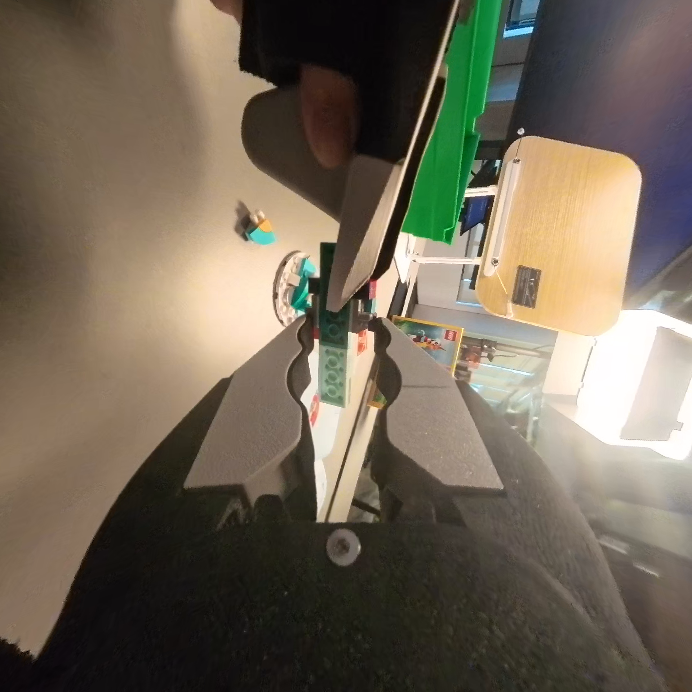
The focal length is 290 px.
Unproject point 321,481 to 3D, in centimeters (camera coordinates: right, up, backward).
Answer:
(-3.1, -17.1, -36.7)

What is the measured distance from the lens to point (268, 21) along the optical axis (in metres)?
0.07

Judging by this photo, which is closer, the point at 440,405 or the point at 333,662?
the point at 333,662

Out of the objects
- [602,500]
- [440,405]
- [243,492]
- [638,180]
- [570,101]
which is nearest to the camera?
[243,492]

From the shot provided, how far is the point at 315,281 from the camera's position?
0.14 m

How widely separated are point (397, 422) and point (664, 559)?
4.42 meters

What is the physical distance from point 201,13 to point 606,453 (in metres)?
4.70

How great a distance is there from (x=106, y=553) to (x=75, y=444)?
9.2 cm

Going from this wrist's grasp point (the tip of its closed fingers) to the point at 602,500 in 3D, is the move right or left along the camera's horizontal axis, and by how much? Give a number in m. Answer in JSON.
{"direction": "right", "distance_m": 3.039}

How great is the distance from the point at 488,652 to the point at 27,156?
0.16 meters

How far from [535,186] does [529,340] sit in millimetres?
5141

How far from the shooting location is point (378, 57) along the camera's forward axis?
2.85 inches

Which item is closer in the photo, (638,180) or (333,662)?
(333,662)

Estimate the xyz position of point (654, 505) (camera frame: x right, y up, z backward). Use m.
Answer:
(2.884, -1.492, -2.716)

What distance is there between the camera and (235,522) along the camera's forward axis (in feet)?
0.20

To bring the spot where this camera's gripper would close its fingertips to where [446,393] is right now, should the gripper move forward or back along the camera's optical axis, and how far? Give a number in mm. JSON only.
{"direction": "back", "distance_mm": 65}

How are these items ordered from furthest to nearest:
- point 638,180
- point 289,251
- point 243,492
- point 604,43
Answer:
point 604,43 → point 638,180 → point 289,251 → point 243,492

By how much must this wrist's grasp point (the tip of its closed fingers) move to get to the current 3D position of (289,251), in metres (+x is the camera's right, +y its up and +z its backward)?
(-0.044, 0.060, -0.073)

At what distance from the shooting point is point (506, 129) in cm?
213.0

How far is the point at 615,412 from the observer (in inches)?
18.29

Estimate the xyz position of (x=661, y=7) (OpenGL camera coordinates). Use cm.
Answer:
(93.2, 100.0, -85.7)

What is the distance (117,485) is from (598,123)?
1750 millimetres

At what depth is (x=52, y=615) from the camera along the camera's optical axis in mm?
122

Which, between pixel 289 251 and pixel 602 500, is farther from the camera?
pixel 602 500

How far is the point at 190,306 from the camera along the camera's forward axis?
154 mm

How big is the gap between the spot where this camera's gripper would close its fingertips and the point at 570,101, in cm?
156.8

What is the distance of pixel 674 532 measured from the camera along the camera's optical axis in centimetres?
234.7
